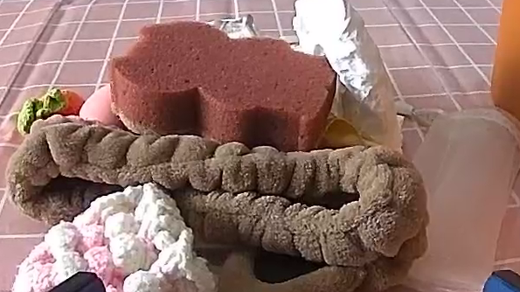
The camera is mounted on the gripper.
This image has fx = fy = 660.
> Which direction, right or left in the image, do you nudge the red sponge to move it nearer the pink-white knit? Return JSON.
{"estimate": "left"}
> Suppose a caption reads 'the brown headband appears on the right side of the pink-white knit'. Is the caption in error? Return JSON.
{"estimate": "no"}
